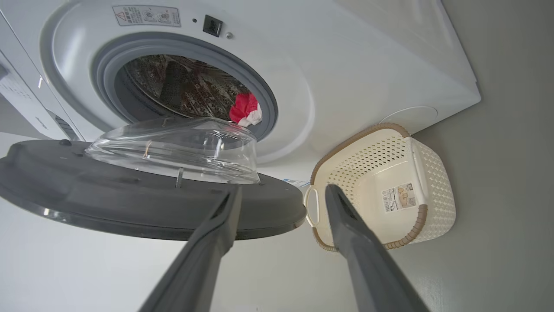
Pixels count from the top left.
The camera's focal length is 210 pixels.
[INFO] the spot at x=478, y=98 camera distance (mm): 348
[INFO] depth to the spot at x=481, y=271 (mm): 329
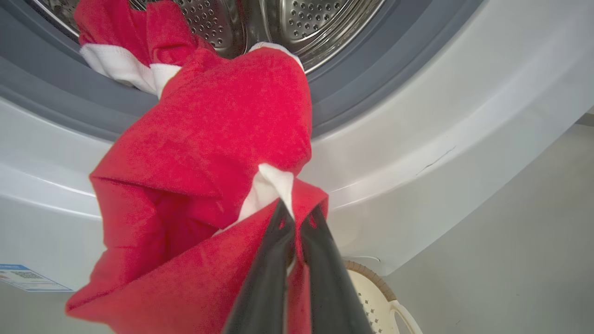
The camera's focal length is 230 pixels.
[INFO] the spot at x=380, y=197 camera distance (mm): 201
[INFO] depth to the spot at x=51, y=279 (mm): 279
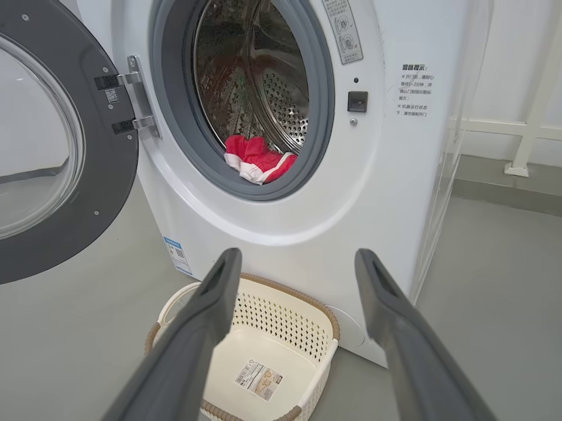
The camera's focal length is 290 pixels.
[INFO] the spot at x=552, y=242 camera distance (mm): 752
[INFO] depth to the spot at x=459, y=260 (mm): 736
